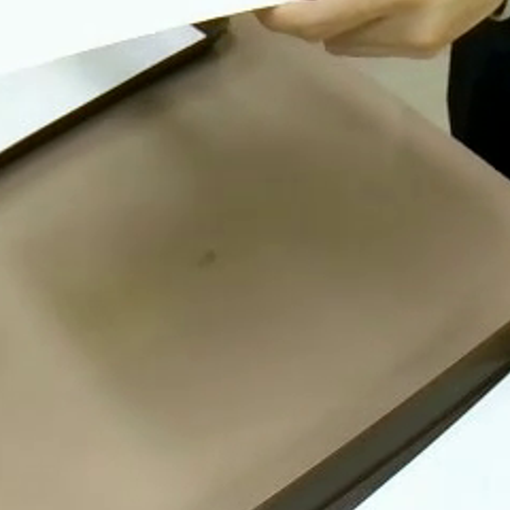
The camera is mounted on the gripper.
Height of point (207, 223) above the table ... 0 cm.
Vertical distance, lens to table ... 47 cm.
